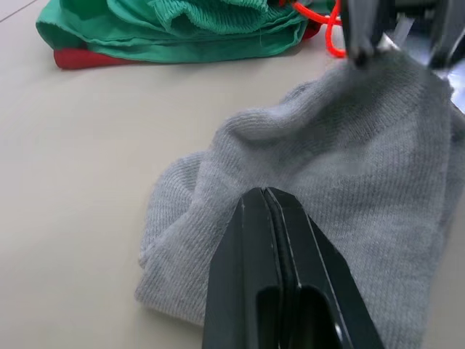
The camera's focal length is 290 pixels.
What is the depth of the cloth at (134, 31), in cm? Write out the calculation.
Actual span: about 21.4 cm
Endpoints: (38, 31), (304, 31)
Span in the image = 304 - 38 = 266 px
Distance = focal length * actual span / span in the image = 290 * 21.4 / 266 = 23.3 cm
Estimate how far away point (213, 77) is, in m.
0.235
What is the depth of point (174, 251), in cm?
8.6
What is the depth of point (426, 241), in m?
0.082
